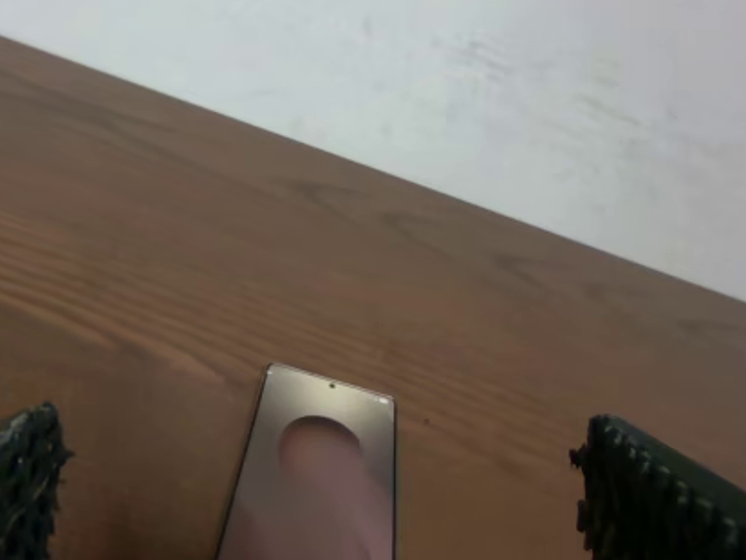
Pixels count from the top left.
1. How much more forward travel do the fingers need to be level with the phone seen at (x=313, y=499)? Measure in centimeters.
Still 12 centimeters.
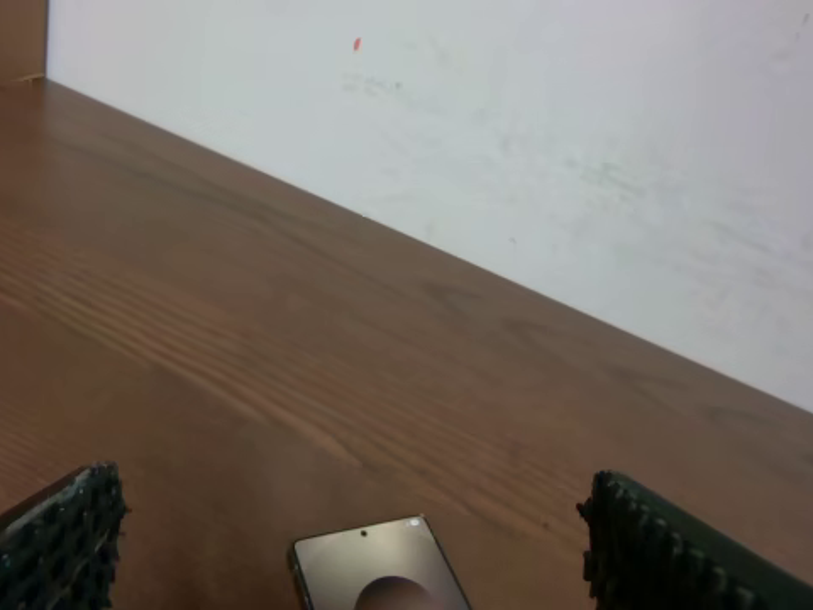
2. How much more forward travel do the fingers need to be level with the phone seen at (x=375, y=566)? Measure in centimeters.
Still 11 centimeters.
